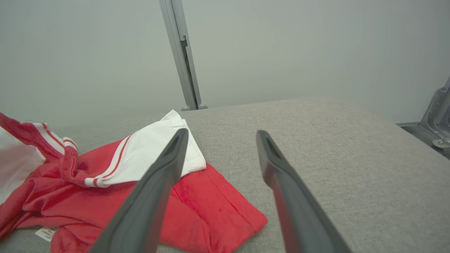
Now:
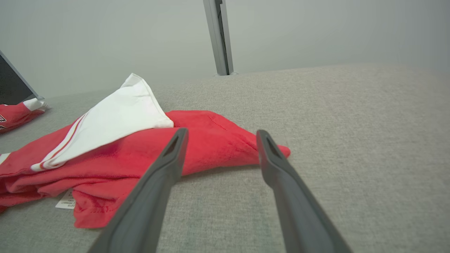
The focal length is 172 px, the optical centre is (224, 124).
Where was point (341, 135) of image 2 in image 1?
hidden
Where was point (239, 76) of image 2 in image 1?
[200, 113]
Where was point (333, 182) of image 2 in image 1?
[260, 208]
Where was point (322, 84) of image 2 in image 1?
[265, 120]
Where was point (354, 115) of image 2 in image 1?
[285, 147]
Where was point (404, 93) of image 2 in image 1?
[326, 126]
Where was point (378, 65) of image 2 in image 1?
[312, 100]
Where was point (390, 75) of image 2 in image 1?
[319, 109]
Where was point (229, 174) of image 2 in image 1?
hidden
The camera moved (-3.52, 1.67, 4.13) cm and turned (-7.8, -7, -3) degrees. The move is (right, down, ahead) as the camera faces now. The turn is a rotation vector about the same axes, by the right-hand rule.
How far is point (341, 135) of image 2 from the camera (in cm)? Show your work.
Match in image 1: hidden, so can't triangulate
Depth by eye ≈ 17.7 cm
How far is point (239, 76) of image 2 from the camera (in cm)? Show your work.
Match in image 1: (200, 113)
Lens distortion: small
Corrected for the turn = (200, 113) rotated by (7.8, 7, 3) degrees = (222, 89)
Parallax in x = 222 - 239 = -17 px
Pixels from centre = 222 - 224 = -2 px
Depth = (focal length × move right - pixels from centre × move ahead) / parallax = (172 × (-3.52) - (-2) × 4.13) / (-17) = (-605.44 - (-8.26)) / (-17) = -597.18 / (-17) = 35.1 cm
